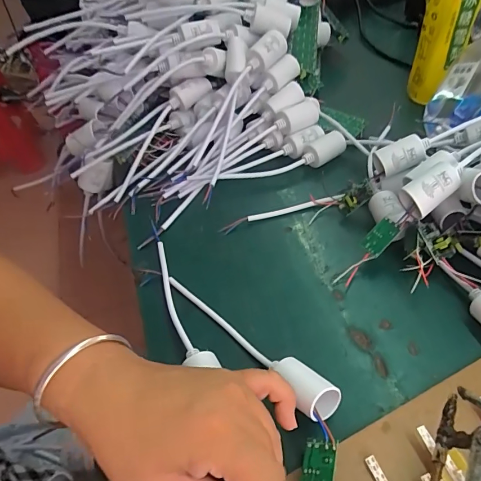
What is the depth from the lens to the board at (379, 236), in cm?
34.8
